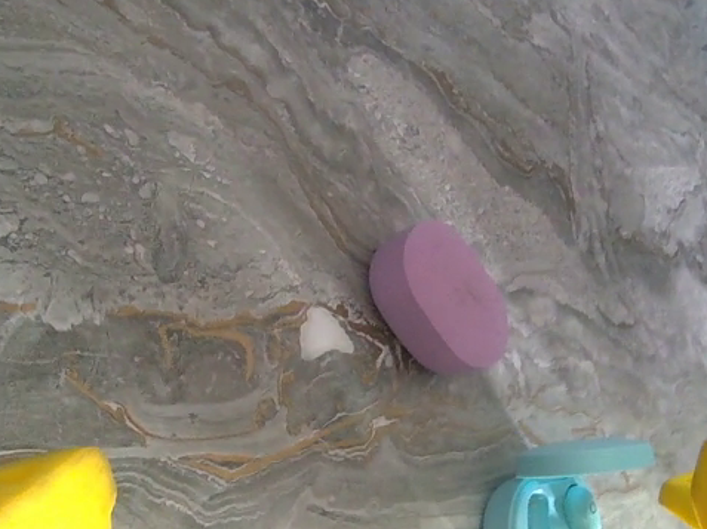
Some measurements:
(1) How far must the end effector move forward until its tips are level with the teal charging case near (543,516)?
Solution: 3.4 in
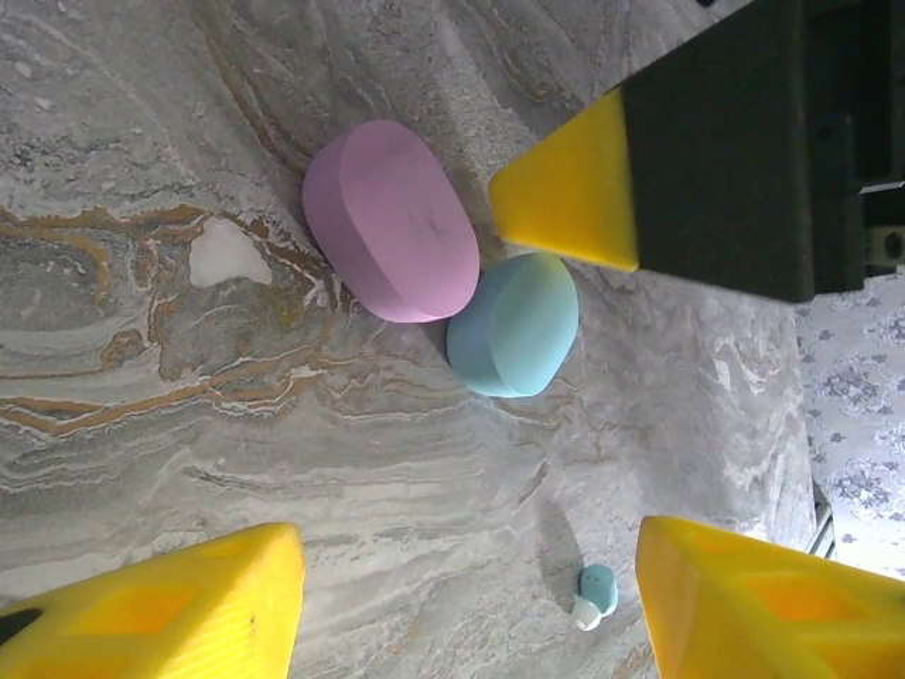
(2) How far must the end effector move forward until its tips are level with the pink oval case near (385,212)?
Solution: 3.1 in
